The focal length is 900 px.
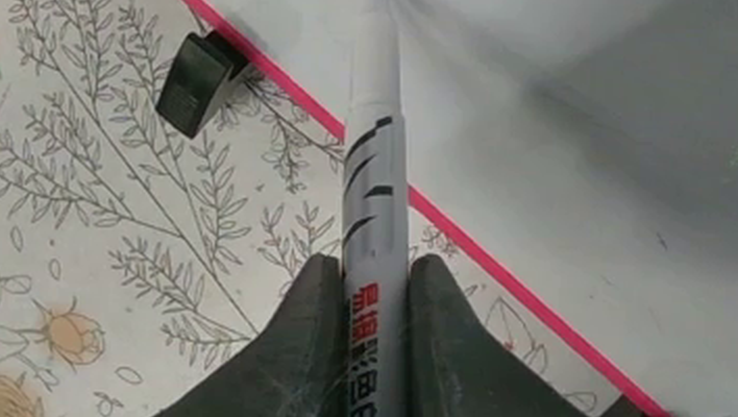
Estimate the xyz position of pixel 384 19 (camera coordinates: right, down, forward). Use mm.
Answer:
(3, -33, 157)

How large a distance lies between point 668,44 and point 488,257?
97 millimetres

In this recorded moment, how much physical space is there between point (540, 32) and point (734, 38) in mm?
34

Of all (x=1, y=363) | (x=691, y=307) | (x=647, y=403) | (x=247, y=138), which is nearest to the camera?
(x=691, y=307)

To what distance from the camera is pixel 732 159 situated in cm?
14.1

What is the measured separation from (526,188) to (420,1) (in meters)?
0.05

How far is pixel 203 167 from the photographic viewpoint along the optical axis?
262mm

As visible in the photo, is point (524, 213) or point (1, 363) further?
point (1, 363)

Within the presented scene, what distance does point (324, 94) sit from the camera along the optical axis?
0.715 feet

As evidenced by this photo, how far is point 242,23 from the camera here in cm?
22.0

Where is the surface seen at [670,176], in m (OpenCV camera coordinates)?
(0.052, -0.006, 0.154)

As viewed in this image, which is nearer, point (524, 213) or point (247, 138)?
point (524, 213)

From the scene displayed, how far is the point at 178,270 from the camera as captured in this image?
0.883ft

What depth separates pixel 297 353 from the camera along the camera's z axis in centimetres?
10.0

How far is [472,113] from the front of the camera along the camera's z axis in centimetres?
18.1

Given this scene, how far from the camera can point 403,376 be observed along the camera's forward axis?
0.384 feet

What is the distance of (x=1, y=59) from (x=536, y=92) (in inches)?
7.08

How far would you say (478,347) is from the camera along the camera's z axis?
102 millimetres

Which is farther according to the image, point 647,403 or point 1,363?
point 1,363

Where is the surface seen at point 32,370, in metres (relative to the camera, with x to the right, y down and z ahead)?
(-0.106, 0.050, 0.286)

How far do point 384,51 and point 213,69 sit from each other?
7.4 centimetres

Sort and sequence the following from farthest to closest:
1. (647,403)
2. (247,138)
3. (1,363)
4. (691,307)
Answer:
(1,363)
(247,138)
(647,403)
(691,307)

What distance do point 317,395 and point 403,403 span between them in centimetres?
2.4
